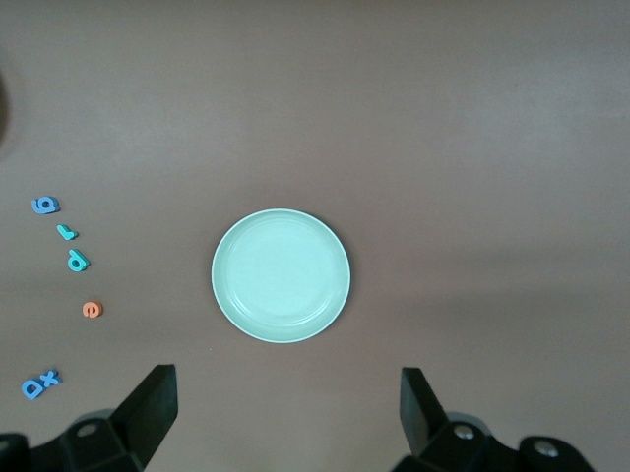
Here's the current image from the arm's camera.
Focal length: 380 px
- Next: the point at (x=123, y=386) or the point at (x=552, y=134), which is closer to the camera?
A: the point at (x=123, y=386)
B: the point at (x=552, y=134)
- B
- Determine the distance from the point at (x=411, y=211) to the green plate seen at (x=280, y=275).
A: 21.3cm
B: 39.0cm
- A
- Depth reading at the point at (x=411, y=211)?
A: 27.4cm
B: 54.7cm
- B
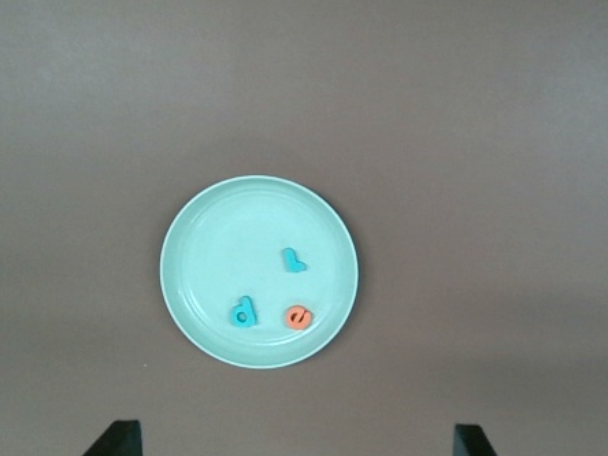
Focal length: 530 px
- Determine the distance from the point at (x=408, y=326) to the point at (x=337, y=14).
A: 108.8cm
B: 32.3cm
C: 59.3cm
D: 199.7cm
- B
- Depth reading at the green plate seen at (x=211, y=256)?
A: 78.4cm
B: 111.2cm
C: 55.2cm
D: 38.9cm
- C
